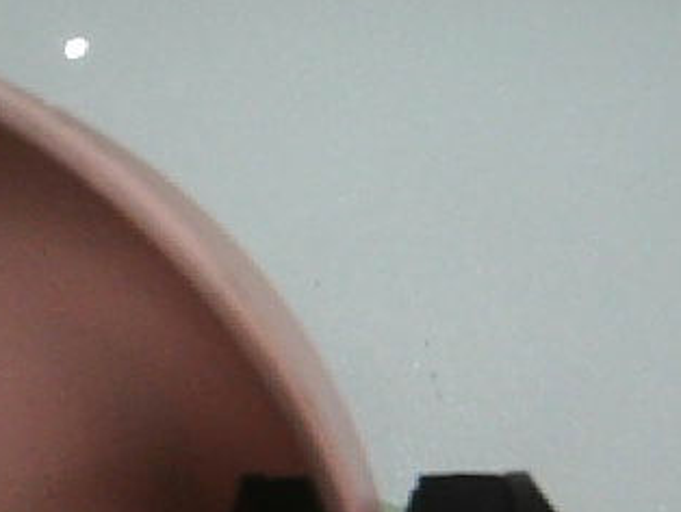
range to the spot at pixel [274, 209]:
0.467 m.
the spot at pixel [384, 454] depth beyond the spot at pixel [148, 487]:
0.227 m.
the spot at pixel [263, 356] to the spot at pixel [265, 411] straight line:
0.009 m.
